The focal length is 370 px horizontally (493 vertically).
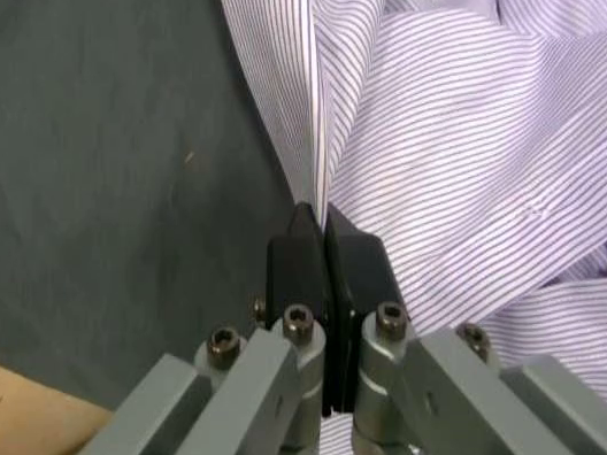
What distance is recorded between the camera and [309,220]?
0.131 meters

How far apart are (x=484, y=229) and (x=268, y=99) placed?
103 millimetres

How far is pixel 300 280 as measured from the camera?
0.351 ft

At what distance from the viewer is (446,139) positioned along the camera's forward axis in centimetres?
17.8

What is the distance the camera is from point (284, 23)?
132 mm

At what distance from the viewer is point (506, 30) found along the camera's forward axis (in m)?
0.192

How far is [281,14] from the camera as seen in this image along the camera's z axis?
132 millimetres

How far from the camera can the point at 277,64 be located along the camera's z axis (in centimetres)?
14.2

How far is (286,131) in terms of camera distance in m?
0.154

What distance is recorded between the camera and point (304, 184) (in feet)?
0.510

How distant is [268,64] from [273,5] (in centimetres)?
1.8

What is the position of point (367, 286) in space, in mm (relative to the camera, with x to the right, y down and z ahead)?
(18, 12, 105)

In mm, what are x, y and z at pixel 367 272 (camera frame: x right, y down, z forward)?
(18, 10, 109)

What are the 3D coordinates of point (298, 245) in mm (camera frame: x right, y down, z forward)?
(-2, 4, 118)
